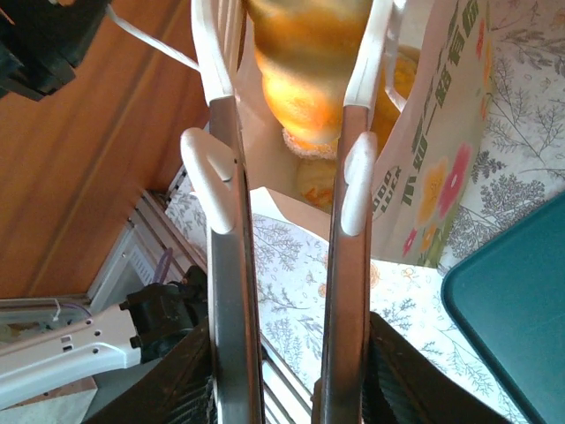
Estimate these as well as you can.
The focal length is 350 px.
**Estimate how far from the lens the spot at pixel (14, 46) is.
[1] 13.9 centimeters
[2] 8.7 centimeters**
1

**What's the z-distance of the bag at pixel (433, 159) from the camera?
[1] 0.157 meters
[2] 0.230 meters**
2

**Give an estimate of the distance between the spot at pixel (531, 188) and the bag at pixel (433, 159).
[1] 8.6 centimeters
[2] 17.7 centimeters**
2

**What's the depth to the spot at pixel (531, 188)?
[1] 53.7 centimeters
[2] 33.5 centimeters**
2

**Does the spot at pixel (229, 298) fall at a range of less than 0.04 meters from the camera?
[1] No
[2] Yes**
1

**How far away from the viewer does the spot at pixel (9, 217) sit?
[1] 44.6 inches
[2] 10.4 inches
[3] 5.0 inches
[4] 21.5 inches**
4

